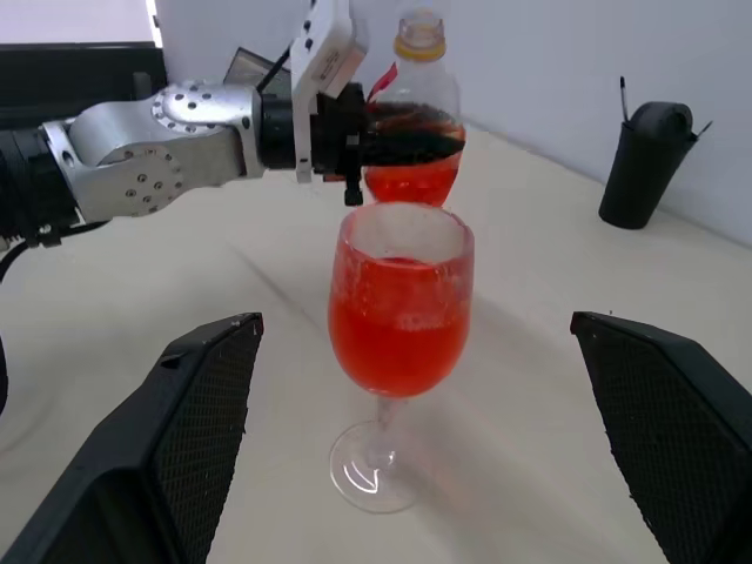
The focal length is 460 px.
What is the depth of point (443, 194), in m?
0.352
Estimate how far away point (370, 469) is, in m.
0.298
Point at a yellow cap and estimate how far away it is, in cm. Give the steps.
Location: (418, 41)
Endpoints: (397, 35), (443, 35)
Size in the image = 443 − 397 = 46 px
Actual size ≈ 2.8 cm
Depth = focal length × actual size / size in the image = 460 × 2.8 / 46 = 28.0 cm
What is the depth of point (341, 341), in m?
0.212
